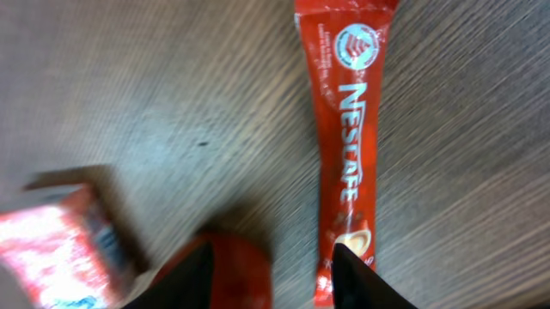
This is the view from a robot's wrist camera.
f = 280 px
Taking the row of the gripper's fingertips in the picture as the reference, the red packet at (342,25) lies above it.
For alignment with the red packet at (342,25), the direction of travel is right.
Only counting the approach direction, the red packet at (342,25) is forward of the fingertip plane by 2.3 cm.
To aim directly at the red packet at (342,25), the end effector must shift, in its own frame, up.
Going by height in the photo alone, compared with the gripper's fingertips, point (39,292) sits lower.
